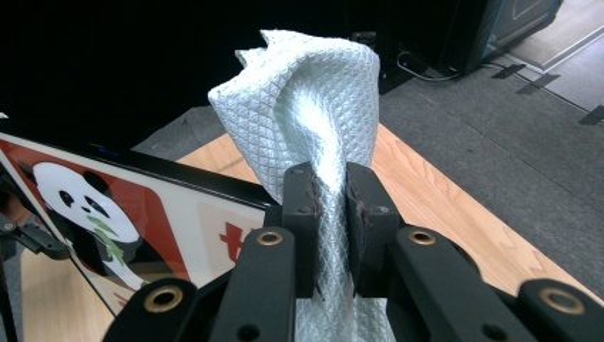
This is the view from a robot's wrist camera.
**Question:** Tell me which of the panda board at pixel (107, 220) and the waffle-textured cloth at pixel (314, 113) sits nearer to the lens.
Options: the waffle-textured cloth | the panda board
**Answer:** the waffle-textured cloth

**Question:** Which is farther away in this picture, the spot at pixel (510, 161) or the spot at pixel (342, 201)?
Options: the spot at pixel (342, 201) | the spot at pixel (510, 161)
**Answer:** the spot at pixel (510, 161)

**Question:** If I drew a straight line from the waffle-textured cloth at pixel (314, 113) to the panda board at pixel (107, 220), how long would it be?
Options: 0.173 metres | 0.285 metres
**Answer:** 0.173 metres

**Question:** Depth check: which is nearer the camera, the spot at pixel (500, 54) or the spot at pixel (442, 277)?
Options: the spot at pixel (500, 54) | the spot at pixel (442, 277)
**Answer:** the spot at pixel (442, 277)

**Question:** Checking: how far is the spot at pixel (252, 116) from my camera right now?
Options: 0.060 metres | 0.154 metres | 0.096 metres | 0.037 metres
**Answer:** 0.096 metres

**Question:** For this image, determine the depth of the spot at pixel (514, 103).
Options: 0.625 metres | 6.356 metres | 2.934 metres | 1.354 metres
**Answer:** 1.354 metres

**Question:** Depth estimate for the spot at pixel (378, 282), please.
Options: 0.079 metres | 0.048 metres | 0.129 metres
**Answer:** 0.079 metres

